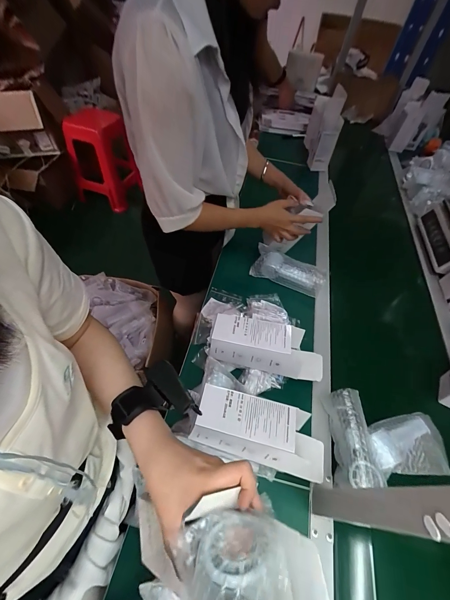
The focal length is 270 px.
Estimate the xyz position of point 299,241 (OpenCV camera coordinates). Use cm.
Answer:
(21.1, -16.5, 75.3)

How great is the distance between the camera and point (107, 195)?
1895 mm

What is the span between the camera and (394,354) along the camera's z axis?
1012 millimetres

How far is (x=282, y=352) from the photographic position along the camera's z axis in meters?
0.535

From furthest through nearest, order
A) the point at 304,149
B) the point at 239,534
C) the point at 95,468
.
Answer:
the point at 304,149 → the point at 95,468 → the point at 239,534

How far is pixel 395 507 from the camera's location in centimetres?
26.2

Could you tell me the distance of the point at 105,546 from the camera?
376 mm

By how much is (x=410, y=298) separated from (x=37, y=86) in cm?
222.2

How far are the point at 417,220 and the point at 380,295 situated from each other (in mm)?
296

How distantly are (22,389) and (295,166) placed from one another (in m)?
1.290

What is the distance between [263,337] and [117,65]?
20.52 inches

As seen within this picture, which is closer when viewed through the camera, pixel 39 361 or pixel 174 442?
pixel 39 361

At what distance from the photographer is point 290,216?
69.0cm

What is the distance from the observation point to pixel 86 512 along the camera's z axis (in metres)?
0.322

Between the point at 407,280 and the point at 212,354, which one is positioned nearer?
the point at 212,354

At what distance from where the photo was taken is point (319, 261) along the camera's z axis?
773mm

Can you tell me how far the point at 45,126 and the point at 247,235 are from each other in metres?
1.643

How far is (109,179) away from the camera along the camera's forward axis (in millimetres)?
1832

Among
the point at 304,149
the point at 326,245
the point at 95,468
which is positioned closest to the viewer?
the point at 95,468

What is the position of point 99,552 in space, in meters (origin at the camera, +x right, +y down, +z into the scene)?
(-0.174, 0.349, 0.370)

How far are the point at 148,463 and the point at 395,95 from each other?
1.731 meters

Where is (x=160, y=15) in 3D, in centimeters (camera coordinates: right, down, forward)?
(-8.2, -36.2, 34.1)
